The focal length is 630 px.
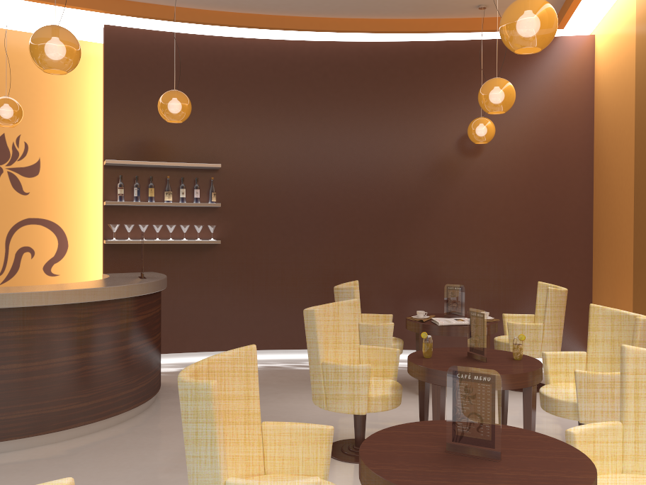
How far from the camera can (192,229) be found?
7299 mm

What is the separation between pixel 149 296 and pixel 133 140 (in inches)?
98.0

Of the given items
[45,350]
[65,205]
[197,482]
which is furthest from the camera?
[65,205]

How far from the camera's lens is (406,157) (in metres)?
7.53

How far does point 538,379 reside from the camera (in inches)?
155

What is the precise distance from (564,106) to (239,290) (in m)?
4.35

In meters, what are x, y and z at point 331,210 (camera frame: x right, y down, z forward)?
(0.10, -0.39, 7.55)

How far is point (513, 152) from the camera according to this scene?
24.3 feet

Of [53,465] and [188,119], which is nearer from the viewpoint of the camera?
[53,465]

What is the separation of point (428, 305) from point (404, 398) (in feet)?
6.50

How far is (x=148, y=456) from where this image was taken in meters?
4.25

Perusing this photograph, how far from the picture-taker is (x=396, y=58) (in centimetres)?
751

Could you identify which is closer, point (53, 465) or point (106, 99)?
point (53, 465)

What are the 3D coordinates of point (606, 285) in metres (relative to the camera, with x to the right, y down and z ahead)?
(3.01, 0.45, 6.68)

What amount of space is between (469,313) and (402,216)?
3.37 meters

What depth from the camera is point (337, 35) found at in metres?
7.53

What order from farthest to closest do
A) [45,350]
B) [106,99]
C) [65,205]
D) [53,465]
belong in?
[65,205] → [106,99] → [45,350] → [53,465]

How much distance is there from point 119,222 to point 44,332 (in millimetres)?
2787

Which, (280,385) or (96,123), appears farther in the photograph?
(96,123)

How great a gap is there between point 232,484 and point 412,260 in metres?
5.61

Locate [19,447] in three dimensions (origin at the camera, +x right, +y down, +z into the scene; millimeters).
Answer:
(-2100, 1414, 4347)

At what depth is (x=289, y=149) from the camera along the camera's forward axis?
7497 millimetres

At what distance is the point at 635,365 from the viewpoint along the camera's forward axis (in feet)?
9.36
